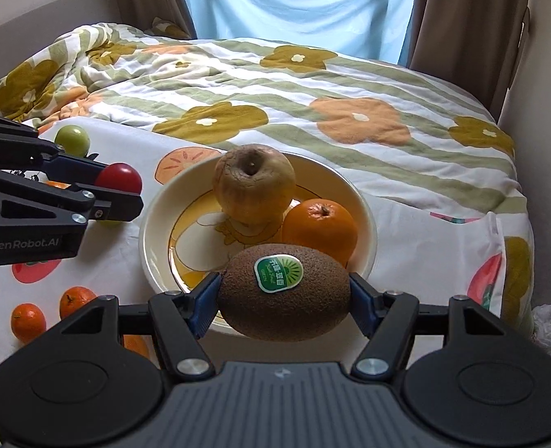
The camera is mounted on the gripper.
| camera range to point 56,3 | 35.9 inches |
| point 349,58 distance from viewpoint | 40.9 inches |
| estimated depth of point 222,312 | 4.7 inches |
| point 24,216 camera range | 3.6 inches |
| farther one between point 327,79 and point 296,166 | Point 327,79 |
